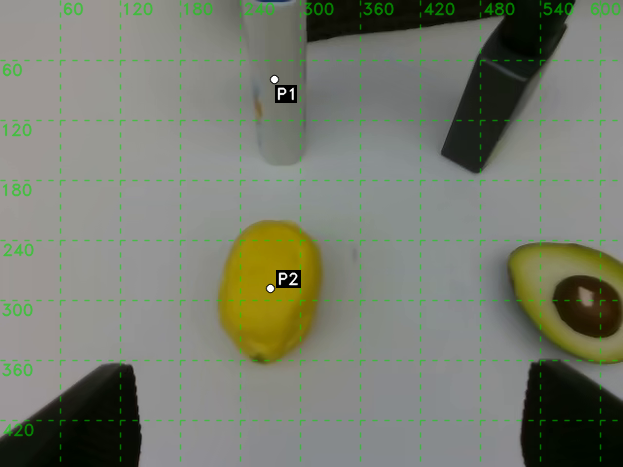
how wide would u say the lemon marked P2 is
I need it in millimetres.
55 mm

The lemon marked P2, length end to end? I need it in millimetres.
81 mm

